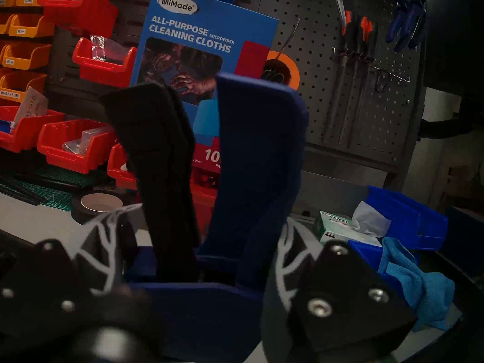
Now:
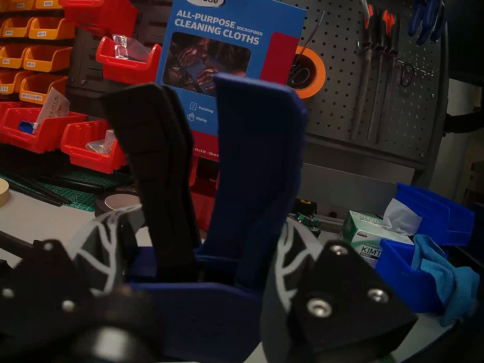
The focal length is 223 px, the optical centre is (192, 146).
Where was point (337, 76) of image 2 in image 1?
[312, 81]
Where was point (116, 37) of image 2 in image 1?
[93, 38]
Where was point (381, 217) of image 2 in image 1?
[350, 219]
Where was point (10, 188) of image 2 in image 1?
out of view
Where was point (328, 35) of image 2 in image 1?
[305, 41]
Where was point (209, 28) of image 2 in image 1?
[182, 35]
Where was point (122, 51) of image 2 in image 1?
[99, 52]
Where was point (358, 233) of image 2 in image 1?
[326, 233]
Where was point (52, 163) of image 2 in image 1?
[28, 162]
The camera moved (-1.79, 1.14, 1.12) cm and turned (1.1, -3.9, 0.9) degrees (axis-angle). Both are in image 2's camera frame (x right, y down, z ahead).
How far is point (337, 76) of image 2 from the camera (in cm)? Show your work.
Same point in image 1: (312, 81)
Lens distortion: too large to triangulate
Depth by eye: about 46.6 cm
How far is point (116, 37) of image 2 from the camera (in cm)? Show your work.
Same point in image 1: (93, 38)
Lens distortion: too large to triangulate
Depth by eye: about 40.1 cm
